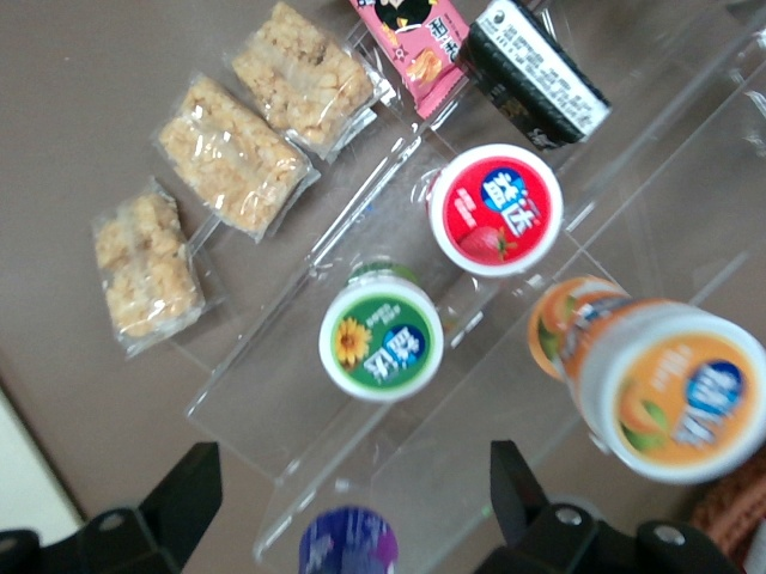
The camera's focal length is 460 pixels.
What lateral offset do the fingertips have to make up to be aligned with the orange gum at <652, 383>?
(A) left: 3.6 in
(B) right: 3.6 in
B
